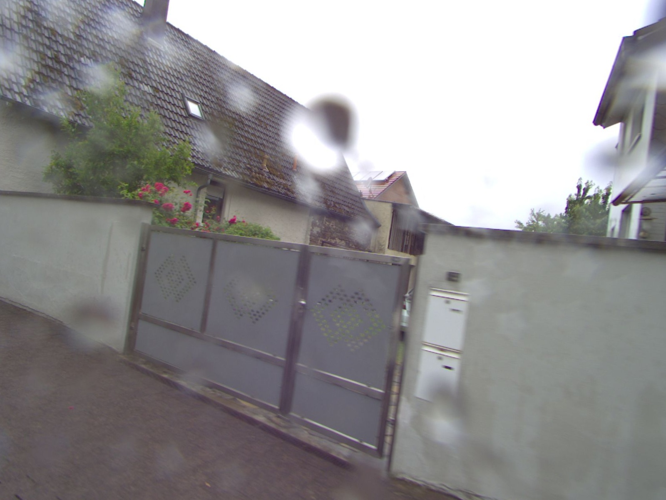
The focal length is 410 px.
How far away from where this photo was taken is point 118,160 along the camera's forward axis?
24.1ft

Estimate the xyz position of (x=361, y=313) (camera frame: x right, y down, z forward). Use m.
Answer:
(0.24, 0.51, 3.45)

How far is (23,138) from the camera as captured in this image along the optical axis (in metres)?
8.07

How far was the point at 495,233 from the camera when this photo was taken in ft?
9.43

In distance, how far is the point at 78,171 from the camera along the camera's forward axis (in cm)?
732

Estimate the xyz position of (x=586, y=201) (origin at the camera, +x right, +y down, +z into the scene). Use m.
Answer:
(13.51, -2.46, 22.41)

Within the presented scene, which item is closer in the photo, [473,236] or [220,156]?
[220,156]

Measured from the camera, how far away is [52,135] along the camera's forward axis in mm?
8443

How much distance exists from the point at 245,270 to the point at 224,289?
324 mm

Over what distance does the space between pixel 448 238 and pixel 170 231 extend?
63.9 ft

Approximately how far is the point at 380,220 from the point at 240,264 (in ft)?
46.9

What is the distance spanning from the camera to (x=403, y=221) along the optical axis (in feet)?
61.4

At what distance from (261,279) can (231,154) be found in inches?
373

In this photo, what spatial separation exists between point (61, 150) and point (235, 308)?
698cm

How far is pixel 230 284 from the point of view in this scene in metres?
4.27

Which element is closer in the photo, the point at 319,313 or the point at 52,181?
the point at 319,313

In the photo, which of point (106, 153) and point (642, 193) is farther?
point (106, 153)

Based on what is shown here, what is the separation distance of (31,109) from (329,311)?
7.59m

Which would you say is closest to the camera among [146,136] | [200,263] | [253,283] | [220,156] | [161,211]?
[253,283]

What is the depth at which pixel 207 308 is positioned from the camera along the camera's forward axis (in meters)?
4.40

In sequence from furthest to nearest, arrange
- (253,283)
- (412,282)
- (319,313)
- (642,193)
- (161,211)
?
(412,282) > (642,193) > (161,211) > (253,283) > (319,313)

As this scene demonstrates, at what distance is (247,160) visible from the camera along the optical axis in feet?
43.0

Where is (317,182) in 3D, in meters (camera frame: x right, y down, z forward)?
(-0.61, -2.58, 16.40)
